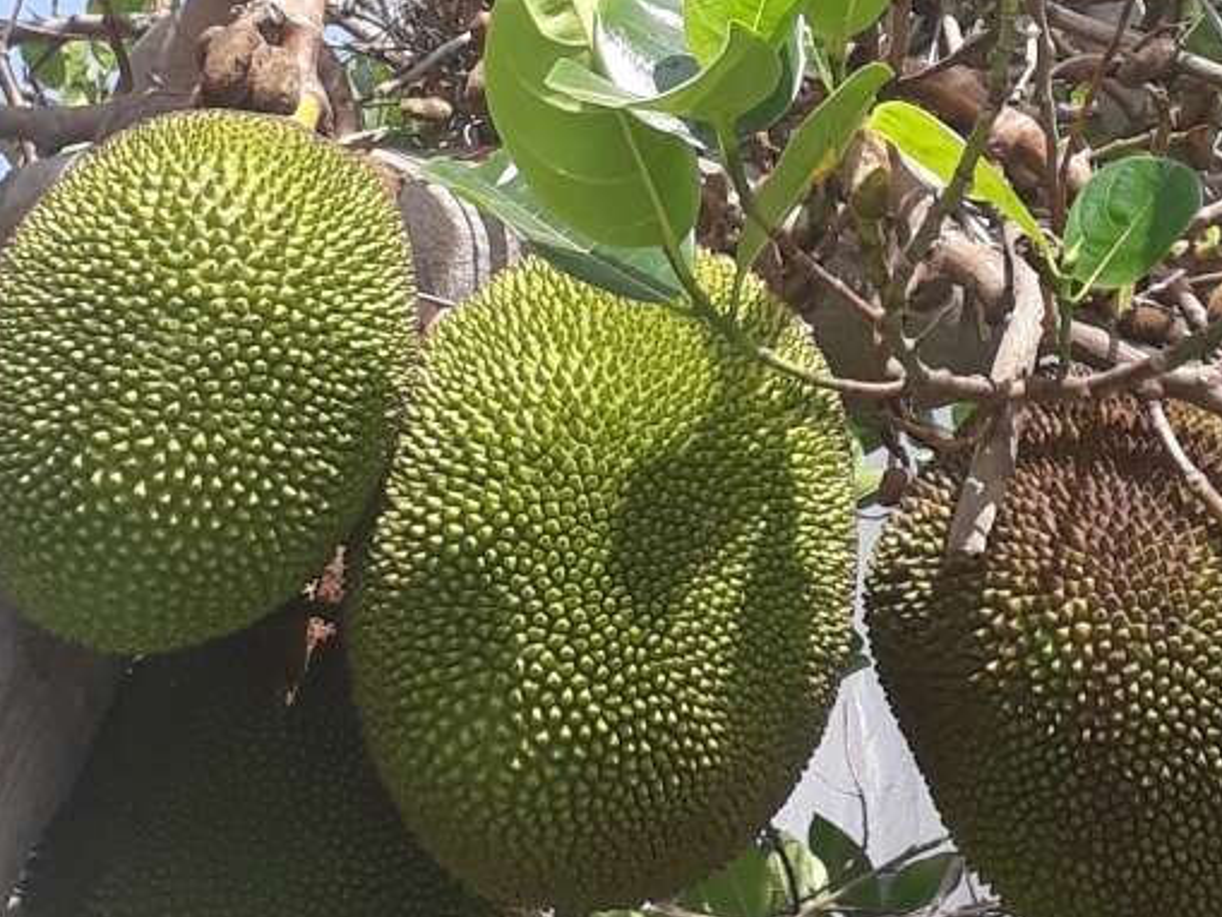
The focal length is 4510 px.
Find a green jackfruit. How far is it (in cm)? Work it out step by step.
Pixel: (603, 586)
Opposite edges: (548, 908), (651, 303)
Apparent size = √((651 - 548)² + (908 - 303)²) = 614 px
Actual size ≈ 25.2 cm
Depth = focal length · actual size / apparent size = 4510 · 25.2 / 614 = 185.1 cm
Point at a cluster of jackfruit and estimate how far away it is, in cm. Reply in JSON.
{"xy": [584, 627], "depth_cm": 181.6}
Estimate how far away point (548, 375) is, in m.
1.89
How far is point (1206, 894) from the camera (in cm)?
190.8
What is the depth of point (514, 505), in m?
1.85
